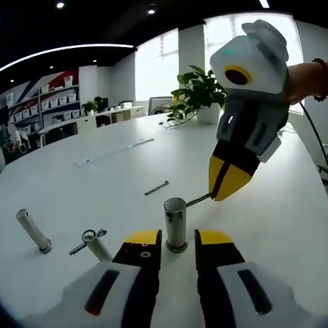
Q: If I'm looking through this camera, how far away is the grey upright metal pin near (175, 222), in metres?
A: 0.120 metres
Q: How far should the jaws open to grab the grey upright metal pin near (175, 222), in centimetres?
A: 1.9 centimetres
